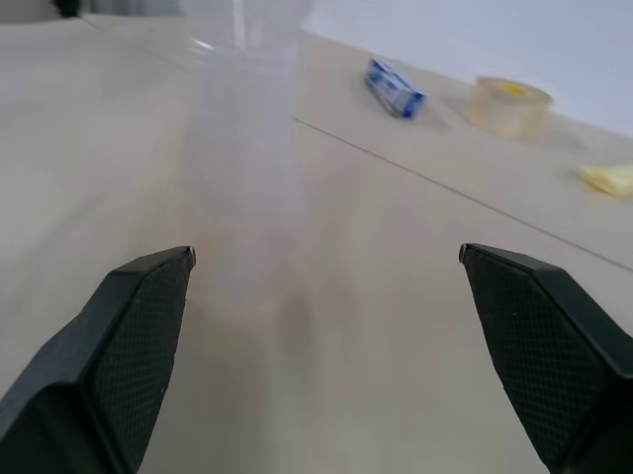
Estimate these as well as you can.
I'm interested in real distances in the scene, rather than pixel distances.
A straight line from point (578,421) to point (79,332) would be 8.0 cm long.
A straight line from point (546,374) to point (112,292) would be 7.8 cm long.
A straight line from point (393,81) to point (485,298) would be 49.9 cm long.
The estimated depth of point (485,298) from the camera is 9.1 cm.
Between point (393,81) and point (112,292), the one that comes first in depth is point (112,292).
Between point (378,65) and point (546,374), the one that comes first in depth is point (546,374).
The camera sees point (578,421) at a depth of 6.1 cm.
